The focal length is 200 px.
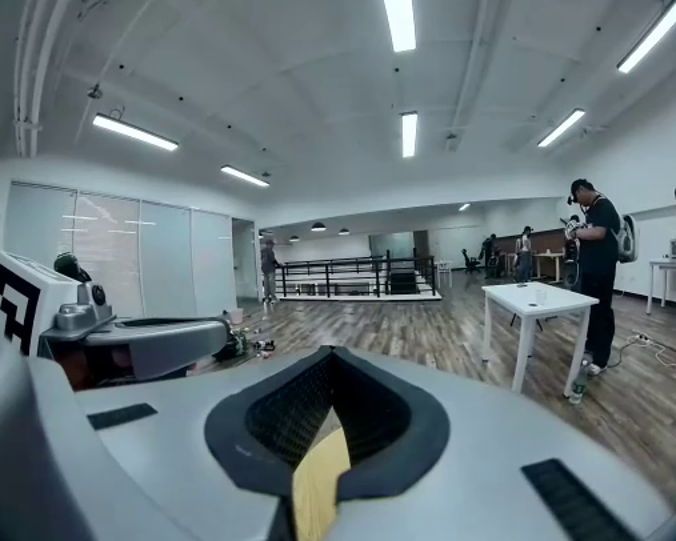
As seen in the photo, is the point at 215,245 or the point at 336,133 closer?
the point at 336,133

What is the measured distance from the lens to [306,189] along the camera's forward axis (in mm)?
4956

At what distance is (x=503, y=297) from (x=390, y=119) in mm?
3378

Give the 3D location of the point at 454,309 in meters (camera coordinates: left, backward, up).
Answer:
(-2.118, -3.434, -0.745)

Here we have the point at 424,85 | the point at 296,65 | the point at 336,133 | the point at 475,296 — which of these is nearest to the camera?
the point at 296,65

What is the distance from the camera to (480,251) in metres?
5.32

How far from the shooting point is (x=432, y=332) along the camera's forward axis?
2659 millimetres

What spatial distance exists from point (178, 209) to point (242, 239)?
7.164ft

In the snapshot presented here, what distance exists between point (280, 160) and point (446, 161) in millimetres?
3894

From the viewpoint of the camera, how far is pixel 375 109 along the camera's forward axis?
278.8 cm

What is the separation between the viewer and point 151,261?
2.86 metres

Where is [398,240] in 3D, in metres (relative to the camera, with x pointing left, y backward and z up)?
(-1.759, -5.748, 0.860)

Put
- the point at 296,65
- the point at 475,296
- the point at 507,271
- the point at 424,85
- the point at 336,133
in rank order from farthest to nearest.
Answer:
the point at 507,271 > the point at 475,296 > the point at 336,133 > the point at 424,85 > the point at 296,65

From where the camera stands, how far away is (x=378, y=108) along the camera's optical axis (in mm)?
2748

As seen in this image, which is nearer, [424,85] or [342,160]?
[424,85]

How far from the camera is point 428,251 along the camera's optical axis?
5772 mm

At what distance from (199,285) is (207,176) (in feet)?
8.62

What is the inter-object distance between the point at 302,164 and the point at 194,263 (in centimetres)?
341.7

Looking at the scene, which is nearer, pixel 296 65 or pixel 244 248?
pixel 296 65

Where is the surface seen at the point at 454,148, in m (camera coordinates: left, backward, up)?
(-2.616, -3.699, 2.666)

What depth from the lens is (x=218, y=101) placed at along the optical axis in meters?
2.24

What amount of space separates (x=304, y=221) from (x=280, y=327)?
2825 millimetres

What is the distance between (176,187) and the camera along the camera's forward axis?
11.018ft
